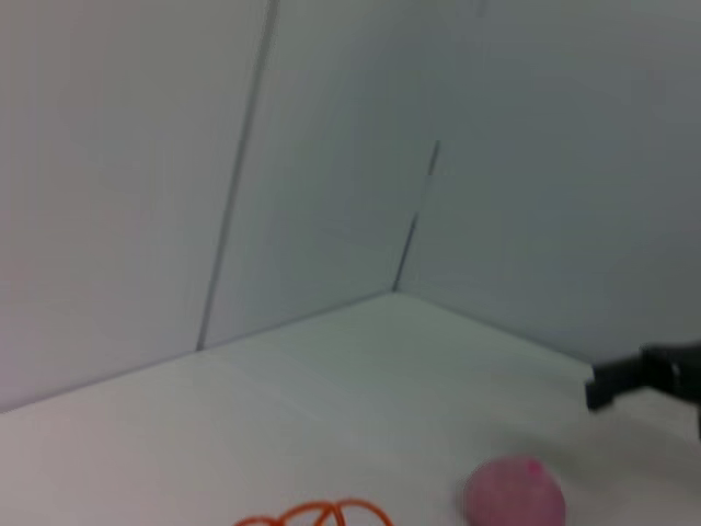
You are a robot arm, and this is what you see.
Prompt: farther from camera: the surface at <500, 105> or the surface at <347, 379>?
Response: The surface at <500, 105>

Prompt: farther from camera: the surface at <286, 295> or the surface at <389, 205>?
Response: The surface at <389, 205>

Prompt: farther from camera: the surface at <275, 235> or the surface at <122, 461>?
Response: The surface at <275, 235>

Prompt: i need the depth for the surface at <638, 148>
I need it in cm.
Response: 75.8 cm

